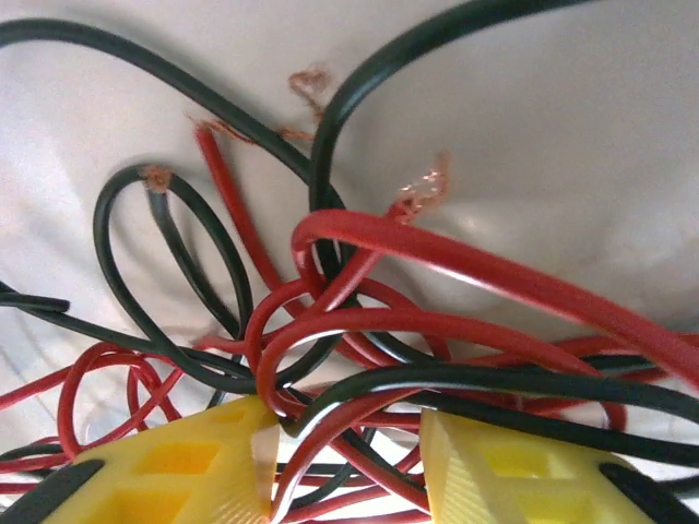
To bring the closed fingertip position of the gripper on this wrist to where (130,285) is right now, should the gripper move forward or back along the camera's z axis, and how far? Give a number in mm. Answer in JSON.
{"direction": "forward", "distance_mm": 23}

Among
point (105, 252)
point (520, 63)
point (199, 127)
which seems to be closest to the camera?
point (520, 63)

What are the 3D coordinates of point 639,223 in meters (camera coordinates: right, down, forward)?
(0.042, -0.006, 0.062)

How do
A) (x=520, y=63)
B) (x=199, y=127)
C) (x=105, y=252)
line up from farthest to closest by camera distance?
(x=105, y=252) → (x=199, y=127) → (x=520, y=63)

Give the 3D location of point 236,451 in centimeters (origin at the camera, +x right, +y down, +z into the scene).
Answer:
(-1.7, 3.0, 6.7)

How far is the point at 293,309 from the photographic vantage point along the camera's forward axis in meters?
0.094

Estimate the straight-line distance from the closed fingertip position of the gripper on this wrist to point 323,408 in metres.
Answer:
0.019

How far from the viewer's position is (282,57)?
6.4cm

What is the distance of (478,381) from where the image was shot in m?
0.065

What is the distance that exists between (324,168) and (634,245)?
4.8 centimetres

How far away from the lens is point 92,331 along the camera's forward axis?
123 millimetres

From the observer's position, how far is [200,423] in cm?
7.6

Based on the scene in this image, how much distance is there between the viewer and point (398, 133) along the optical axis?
0.065m

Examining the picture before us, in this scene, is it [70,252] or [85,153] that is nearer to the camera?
[85,153]

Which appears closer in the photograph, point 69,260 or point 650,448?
point 650,448

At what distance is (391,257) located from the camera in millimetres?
80

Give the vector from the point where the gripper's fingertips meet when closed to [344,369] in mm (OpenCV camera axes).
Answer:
(-2, -8, 9)

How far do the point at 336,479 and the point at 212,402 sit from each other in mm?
47

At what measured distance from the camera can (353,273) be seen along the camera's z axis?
0.225 ft

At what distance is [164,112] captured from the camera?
7.7 cm

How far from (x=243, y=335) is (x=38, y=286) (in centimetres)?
8.0

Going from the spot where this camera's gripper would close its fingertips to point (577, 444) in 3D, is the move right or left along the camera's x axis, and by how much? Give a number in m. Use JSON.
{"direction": "right", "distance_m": 0.036}

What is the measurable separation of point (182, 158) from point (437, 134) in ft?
0.160

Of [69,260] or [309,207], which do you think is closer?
[309,207]

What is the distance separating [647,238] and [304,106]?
5.5cm

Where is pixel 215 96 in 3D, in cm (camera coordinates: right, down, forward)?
(-2.1, -2.7, 7.0)
